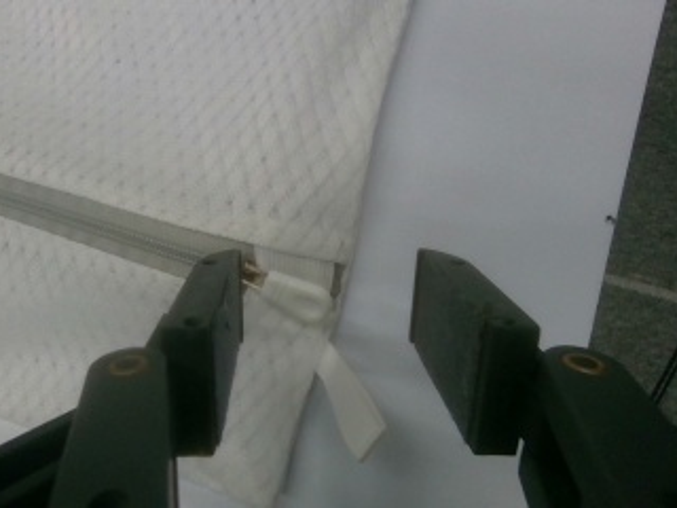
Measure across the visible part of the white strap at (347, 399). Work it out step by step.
Actual size: about 1.3 cm
Endpoints: (332, 409), (364, 390)
Size in the image = sqrt((364 - 332)^2 + (409 - 390)^2) = 37 px
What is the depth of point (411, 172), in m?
0.155
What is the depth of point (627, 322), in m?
0.757
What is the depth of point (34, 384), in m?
0.173
